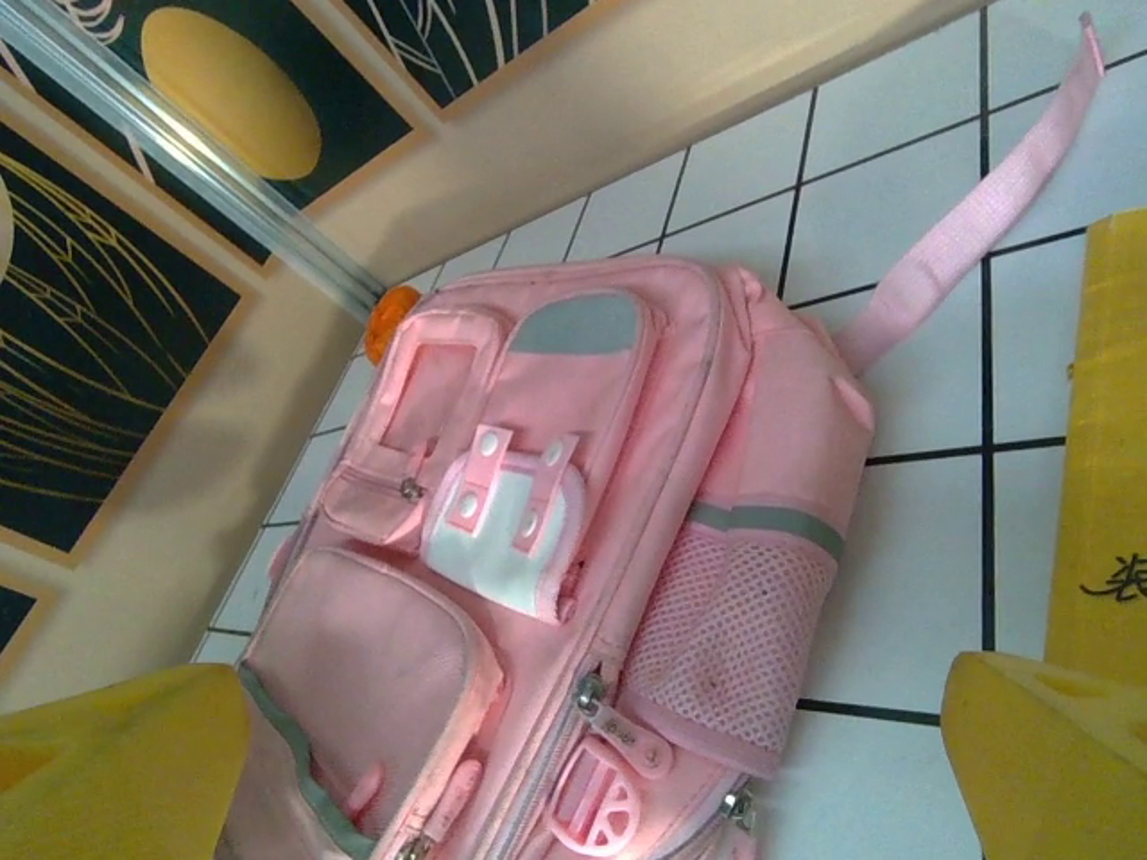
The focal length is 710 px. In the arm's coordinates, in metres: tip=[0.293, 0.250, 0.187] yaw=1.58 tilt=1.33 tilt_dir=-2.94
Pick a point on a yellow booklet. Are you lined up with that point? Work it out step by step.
Yellow booklet: pixel (1112, 450)
Going straight down, the gripper lands: below the picture
Gap right in the picture ≈ 0.088 m
Gap up in the picture ≈ 0.108 m
Picture right, in the arm's axes = (cos(yaw), sin(yaw)) = (cos(1.58), sin(1.58)) = (-0.009, 1.000)
Picture up, in the arm's axes = (-sin(yaw), cos(yaw)) = (-1.000, -0.009)
Move = gap right × picture right + gap up × picture up = 0.088 × (-0.009, 1.000) + 0.108 × (-1.000, -0.009) = (-0.109, 0.087) m
Target = tip + move = (0.293, 0.250) + (-0.109, 0.087) = (0.184, 0.337) m
Distance to move = √((-0.109)² + 0.087²) = 0.139 m
Lined up (within 0.02 m)? 0.139 ≥ 0.02, so no
